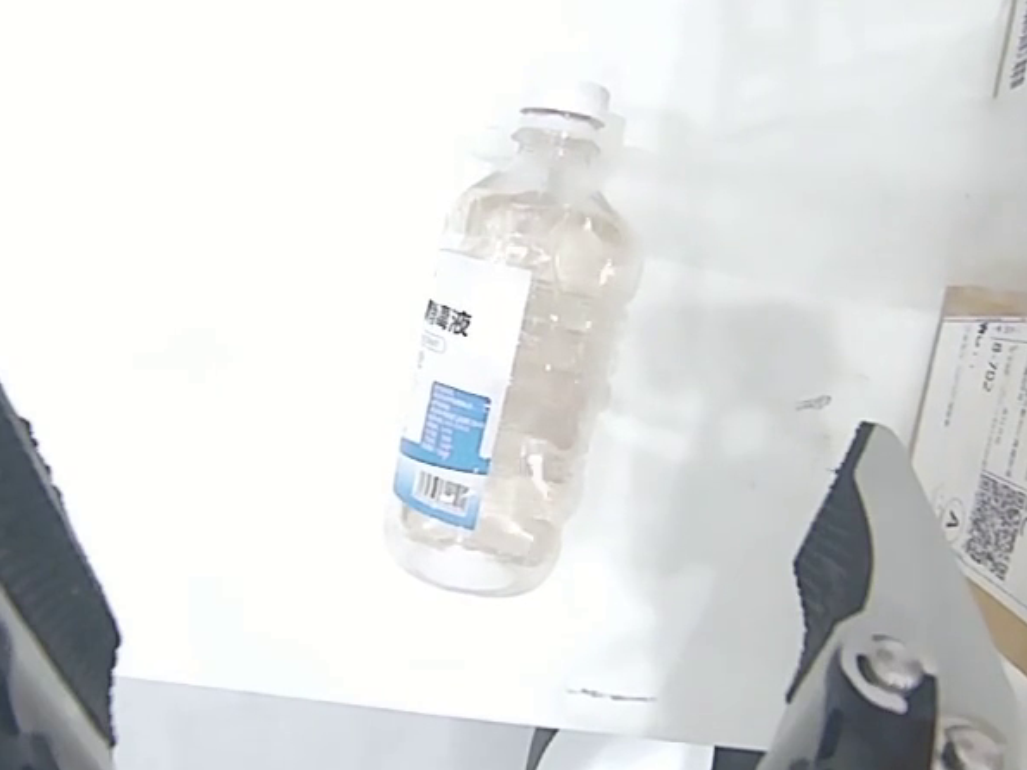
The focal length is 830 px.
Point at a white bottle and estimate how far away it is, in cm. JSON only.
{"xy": [537, 266], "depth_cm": 28.1}
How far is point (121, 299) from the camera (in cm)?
36.2
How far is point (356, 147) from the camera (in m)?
0.334
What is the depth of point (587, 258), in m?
0.293
